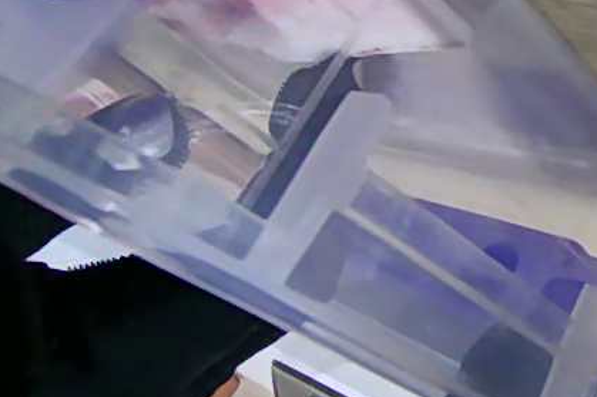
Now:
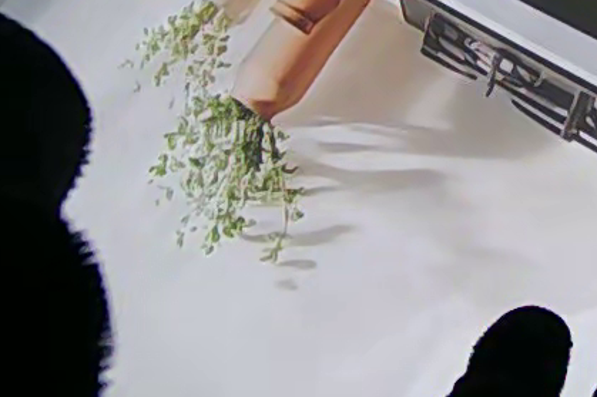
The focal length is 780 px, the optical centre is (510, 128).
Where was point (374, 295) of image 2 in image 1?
out of view
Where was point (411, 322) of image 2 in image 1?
out of view
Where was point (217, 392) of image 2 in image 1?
out of view
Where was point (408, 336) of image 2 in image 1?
out of view
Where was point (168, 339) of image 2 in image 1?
out of view
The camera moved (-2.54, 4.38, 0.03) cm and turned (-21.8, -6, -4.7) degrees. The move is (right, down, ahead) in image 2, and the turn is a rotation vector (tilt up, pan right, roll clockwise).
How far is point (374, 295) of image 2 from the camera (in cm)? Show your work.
Same point in image 1: out of view, so can't triangulate
Depth ≈ 56.6 cm
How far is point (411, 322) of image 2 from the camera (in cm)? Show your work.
Same point in image 1: out of view, so can't triangulate
Depth ≈ 55.1 cm
